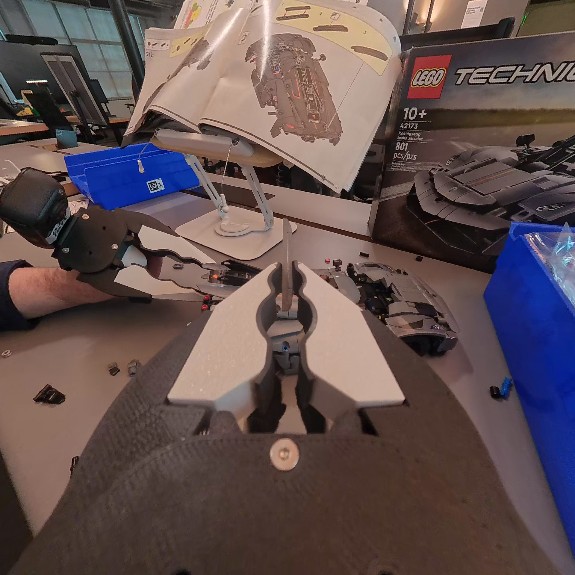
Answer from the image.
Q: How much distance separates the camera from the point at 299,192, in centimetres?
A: I'd say 67.4 centimetres.
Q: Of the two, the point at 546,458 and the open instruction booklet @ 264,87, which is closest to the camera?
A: The point at 546,458 is nearer.
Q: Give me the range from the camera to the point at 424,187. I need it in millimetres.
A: 363 millimetres, roughly.
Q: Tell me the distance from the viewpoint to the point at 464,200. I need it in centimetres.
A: Close to 34.2 centimetres.
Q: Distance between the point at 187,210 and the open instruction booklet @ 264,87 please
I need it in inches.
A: Approximately 14.9 inches.
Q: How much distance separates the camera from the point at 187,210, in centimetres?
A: About 60.1 centimetres from the camera.
